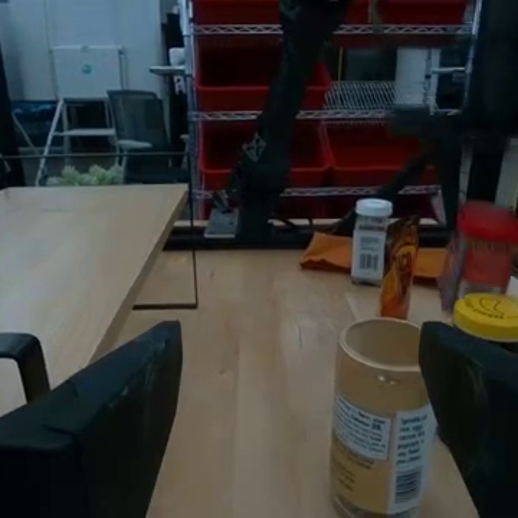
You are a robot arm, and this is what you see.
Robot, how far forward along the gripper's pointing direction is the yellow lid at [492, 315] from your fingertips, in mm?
approximately 170 mm
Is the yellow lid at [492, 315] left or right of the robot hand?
right
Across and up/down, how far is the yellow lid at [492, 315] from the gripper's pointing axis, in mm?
right: 137 mm and down: 77 mm
